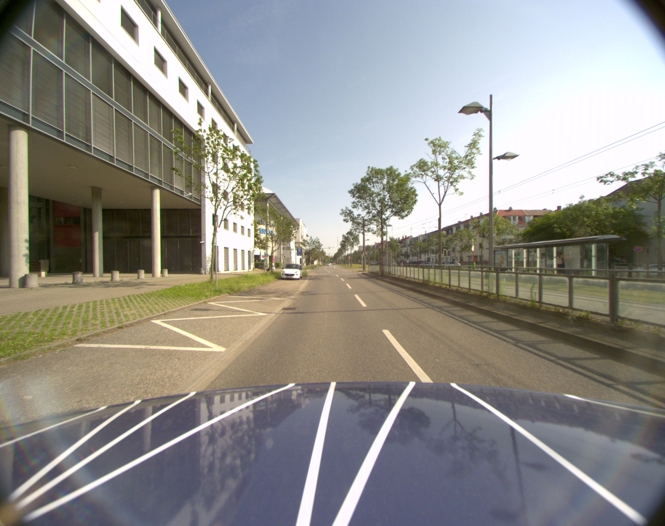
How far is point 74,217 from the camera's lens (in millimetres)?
25225

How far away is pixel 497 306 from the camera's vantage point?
6.77 meters

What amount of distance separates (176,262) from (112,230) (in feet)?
25.3

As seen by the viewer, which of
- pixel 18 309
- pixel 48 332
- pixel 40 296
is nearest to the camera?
pixel 48 332

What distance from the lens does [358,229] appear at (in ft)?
89.8

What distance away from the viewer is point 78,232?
25.2m

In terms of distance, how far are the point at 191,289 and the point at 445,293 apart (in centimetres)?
1181

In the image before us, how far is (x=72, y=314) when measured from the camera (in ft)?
20.9

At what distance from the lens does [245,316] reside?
300 inches

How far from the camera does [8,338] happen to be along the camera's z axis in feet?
14.9

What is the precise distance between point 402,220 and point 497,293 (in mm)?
16758

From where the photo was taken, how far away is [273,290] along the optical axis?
46.5 feet

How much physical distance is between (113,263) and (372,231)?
28.8m

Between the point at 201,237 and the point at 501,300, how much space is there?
2695 cm

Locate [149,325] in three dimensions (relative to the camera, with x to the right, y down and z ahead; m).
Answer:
(-4.87, 1.57, 6.17)

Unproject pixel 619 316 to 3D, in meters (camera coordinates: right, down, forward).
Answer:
(5.04, 0.90, 4.12)

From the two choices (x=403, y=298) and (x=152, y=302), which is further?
(x=403, y=298)

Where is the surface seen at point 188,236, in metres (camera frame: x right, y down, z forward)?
(-15.74, -3.17, 25.23)

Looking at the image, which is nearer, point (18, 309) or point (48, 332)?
point (48, 332)

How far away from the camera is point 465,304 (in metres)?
7.77

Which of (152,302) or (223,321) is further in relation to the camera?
(152,302)

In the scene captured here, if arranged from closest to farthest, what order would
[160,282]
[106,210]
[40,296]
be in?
1. [40,296]
2. [160,282]
3. [106,210]

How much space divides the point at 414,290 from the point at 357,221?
57.3 ft
